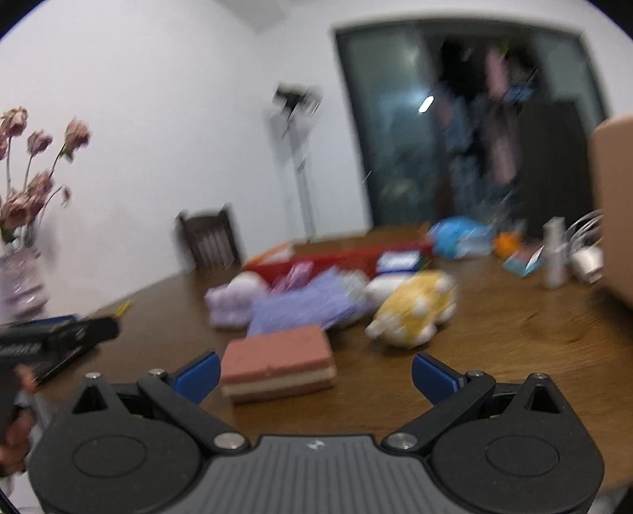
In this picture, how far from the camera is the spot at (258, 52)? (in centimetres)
176.5
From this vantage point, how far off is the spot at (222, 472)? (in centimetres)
4.4
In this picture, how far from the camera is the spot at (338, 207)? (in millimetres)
2058
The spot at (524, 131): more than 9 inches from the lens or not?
Yes
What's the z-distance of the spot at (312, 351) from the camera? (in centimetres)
24.8
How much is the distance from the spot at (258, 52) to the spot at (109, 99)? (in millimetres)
1621
